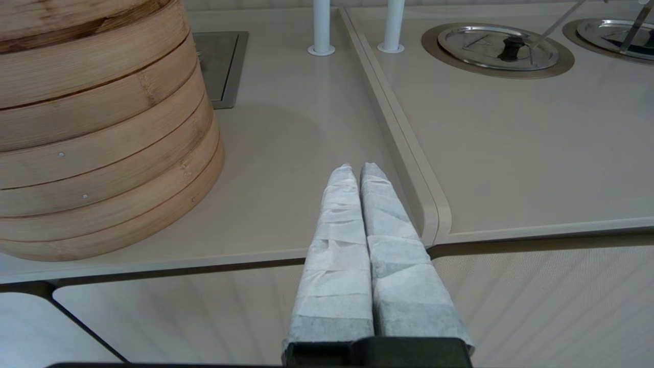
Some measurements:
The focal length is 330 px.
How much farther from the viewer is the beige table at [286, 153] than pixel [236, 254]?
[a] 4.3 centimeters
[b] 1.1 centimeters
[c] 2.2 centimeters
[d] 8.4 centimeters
[d]
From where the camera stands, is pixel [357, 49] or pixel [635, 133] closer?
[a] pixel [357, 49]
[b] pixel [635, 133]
[b]
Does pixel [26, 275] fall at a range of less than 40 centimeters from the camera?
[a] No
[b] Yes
[b]
